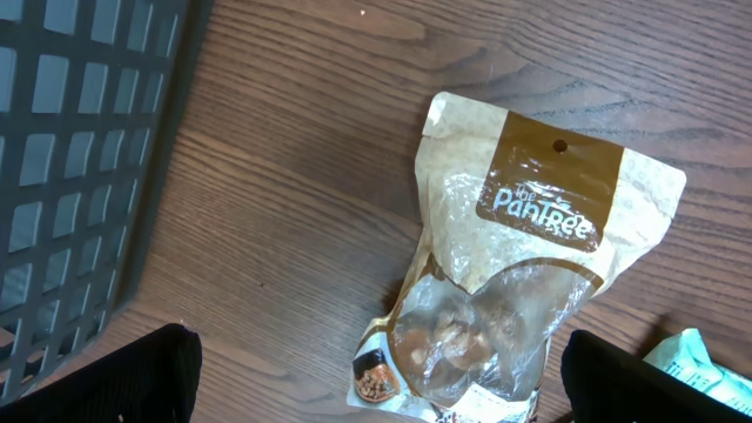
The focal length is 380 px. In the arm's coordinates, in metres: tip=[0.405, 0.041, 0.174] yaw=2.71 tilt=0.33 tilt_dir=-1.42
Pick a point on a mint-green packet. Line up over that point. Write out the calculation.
Mint-green packet: pixel (679, 357)
Where the gripper would land: (421, 223)
Error right in the image ≈ 0.156 m
Error up in the image ≈ -0.073 m
Image right, in the arm's axes = (cos(yaw), sin(yaw)) = (cos(2.71), sin(2.71)) = (-0.908, 0.418)
Image up, in the arm's axes = (-sin(yaw), cos(yaw)) = (-0.418, -0.908)
Move = error right · image right + error up · image up = 0.156 · (-0.908, 0.418) + (-0.073) · (-0.418, -0.908) = (-0.111, 0.131) m
New position = tip + move = (0.405, 0.041) + (-0.111, 0.131) = (0.294, 0.172) m
Length of the move = √((-0.111)² + 0.131²) = 0.172 m
Lined up to begin with (within 0.02 m)? 0.172 ≥ 0.02, so no
